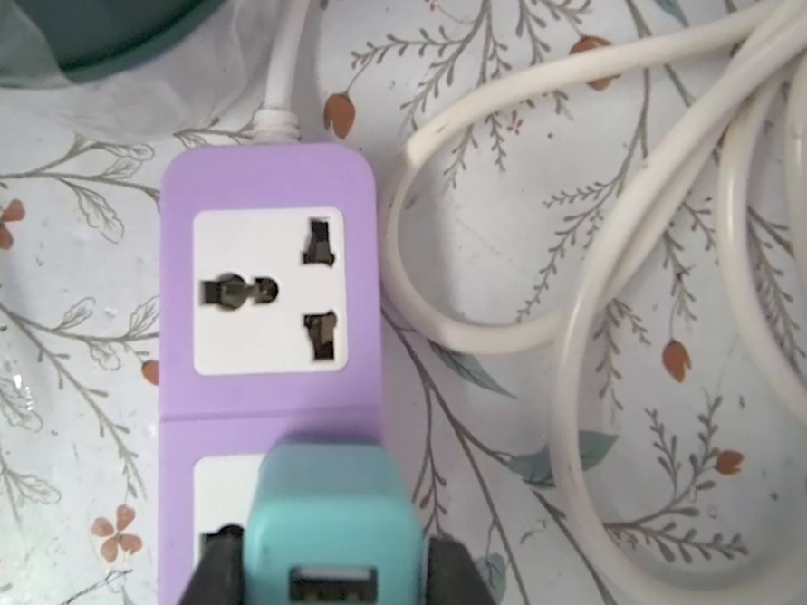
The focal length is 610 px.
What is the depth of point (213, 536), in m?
0.130
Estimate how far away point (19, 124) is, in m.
0.168
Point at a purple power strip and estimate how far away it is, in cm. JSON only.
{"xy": [226, 414], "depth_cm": 13.1}
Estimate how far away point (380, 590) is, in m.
0.085
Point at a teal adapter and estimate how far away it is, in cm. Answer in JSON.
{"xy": [335, 531], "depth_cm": 8.6}
